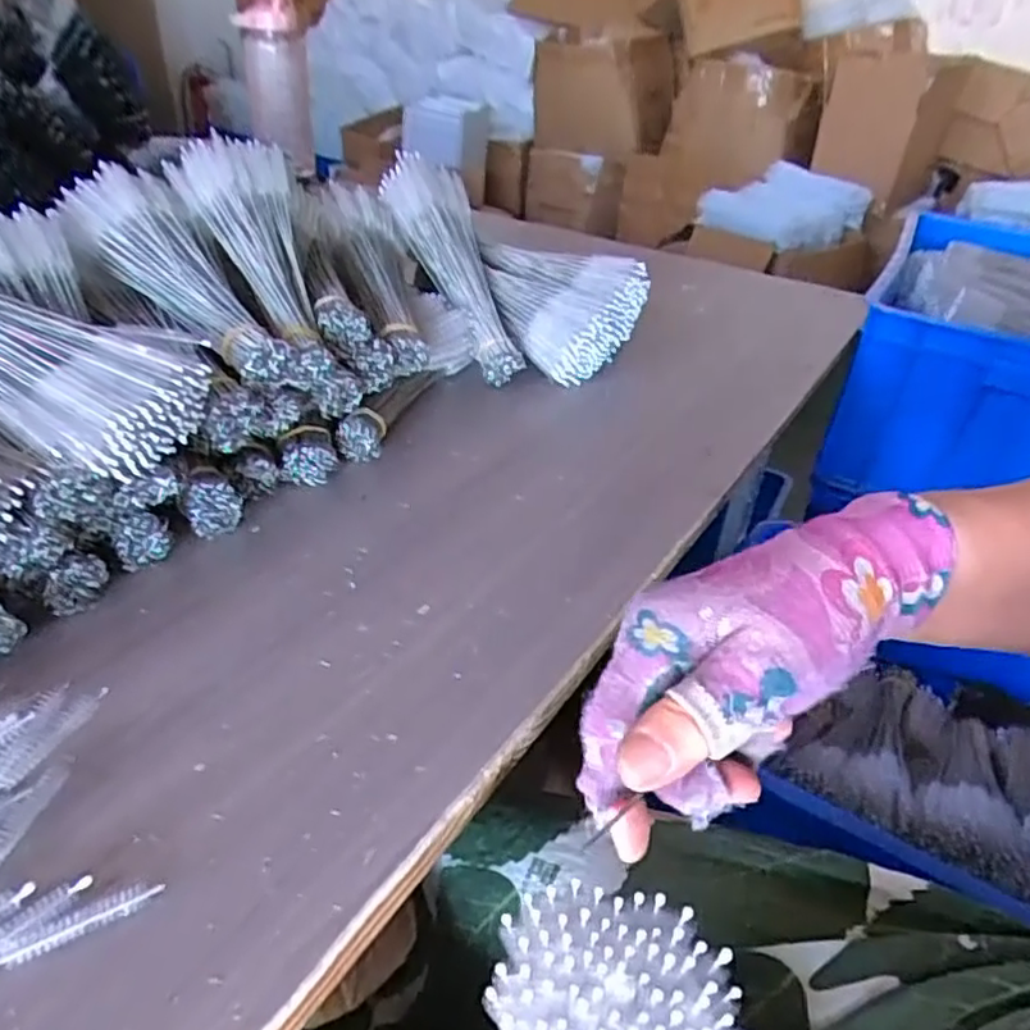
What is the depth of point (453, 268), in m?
0.73
